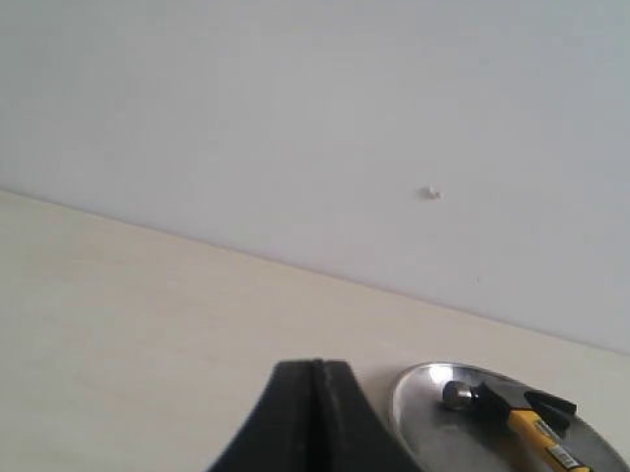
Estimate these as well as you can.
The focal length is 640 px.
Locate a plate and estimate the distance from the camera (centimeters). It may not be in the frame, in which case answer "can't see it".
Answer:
(470, 459), 48.6 cm
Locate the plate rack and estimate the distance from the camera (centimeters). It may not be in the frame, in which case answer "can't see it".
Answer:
can't see it
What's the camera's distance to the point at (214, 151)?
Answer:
65.4 cm
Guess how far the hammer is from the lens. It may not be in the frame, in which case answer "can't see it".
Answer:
47.0 cm
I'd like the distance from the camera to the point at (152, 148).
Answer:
65.3 cm
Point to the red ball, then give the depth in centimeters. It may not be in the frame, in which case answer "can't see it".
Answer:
can't see it
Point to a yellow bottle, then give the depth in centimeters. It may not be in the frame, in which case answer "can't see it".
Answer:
can't see it
